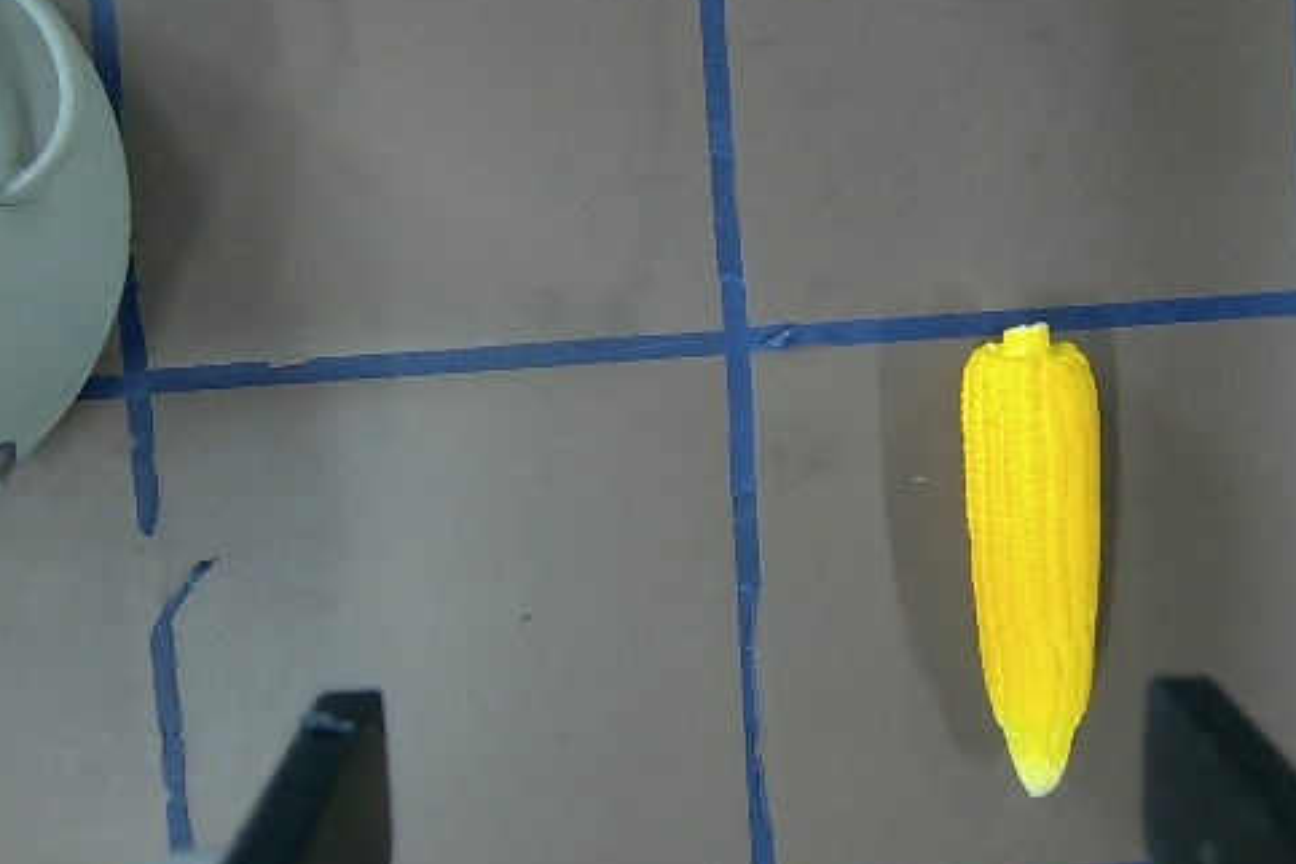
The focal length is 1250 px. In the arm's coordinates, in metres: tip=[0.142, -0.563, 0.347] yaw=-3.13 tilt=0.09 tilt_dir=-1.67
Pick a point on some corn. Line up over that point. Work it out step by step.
Corn: at (1031, 427)
Going straight down, the gripper lands at: (697, 393)
Gap right in the image ≈ 0.123 m
Gap up in the image ≈ -0.010 m
Image right, in the arm's axes = (cos(yaw), sin(yaw)) = (cos(-3.13), sin(-3.13)) = (-1.000, -0.012)
Image up, in the arm's axes = (-sin(yaw), cos(yaw)) = (0.012, -1.000)
Move = gap right · image right + gap up · image up = 0.123 · (-1.000, -0.012) + (-0.010) · (0.012, -1.000) = (-0.123, 0.009) m
Goal = tip + move = (0.142, -0.563) + (-0.123, 0.009) = (0.019, -0.554) m
Length of the move = √((-0.123)² + 0.009²) = 0.123 m
Lined up to begin with (within 0.02 m)? 0.123 ≥ 0.02, so no
